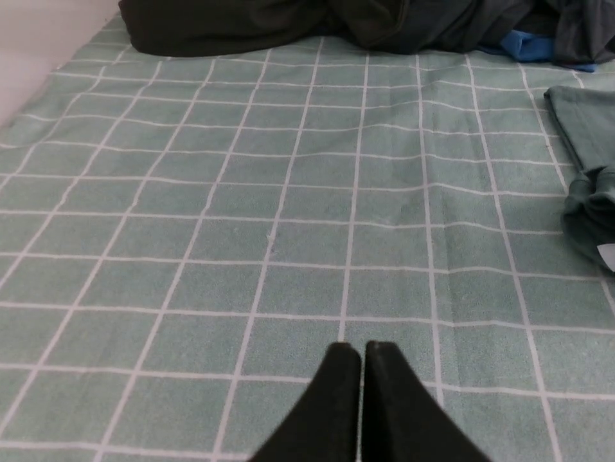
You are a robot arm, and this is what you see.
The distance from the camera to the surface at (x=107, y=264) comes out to 352mm.
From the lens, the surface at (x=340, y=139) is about 452mm away.
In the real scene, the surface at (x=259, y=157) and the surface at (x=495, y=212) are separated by 177mm, point to point.
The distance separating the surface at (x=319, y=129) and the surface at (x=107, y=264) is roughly 200mm.
